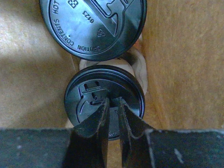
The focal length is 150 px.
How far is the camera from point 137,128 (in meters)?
0.077

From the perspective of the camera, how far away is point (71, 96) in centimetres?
16.1

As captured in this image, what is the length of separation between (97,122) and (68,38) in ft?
0.281

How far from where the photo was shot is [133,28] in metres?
0.129

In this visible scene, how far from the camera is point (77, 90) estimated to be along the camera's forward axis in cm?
15.6

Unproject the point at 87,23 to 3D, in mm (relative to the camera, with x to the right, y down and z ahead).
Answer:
(-21, -52, 129)

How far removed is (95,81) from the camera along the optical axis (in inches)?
5.91

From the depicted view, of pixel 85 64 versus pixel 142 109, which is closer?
pixel 142 109

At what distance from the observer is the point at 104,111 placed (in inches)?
4.25

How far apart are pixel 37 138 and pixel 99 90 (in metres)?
0.121

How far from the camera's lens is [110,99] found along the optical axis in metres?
0.156

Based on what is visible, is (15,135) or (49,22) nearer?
(15,135)

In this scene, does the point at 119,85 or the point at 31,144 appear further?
the point at 119,85

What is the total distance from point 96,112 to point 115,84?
4.6cm

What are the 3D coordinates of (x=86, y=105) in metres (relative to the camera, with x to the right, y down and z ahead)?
(-0.028, 0.023, 0.164)

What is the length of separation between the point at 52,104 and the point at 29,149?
130mm

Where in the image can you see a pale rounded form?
(137,64)

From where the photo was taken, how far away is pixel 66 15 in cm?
12.5
